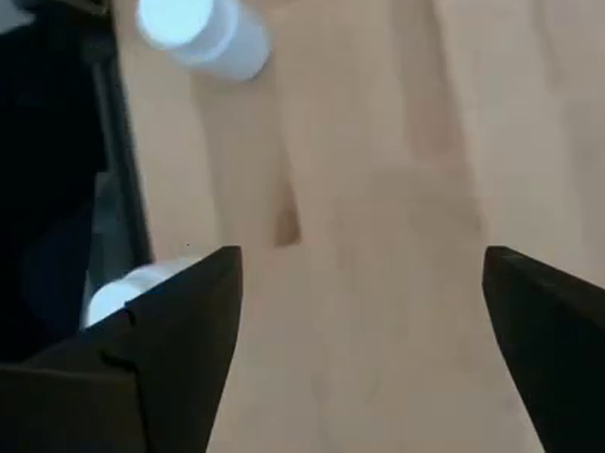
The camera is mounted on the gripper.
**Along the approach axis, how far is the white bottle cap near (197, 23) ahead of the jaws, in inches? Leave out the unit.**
4.6

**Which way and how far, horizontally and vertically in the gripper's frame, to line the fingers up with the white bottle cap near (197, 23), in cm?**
5.8 to the left; 4.5 up

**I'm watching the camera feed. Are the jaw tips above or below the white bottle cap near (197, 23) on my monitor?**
below

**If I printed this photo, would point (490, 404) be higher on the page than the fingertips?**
no

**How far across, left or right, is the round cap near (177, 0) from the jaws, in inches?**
2.6 to the left

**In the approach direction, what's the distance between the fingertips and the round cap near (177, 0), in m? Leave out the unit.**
0.120

